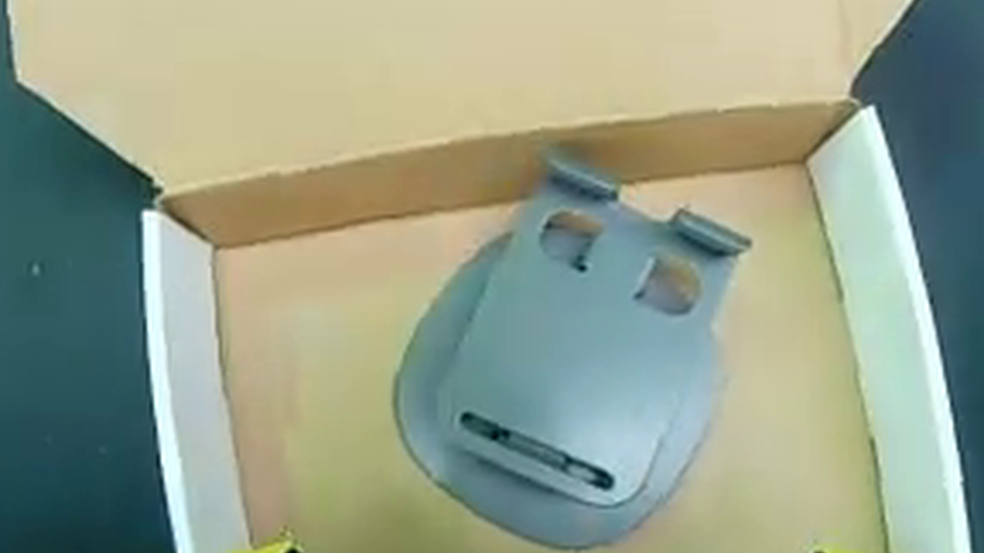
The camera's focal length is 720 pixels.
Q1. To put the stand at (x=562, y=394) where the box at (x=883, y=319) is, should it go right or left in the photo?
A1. right

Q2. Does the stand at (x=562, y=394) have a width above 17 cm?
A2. No.

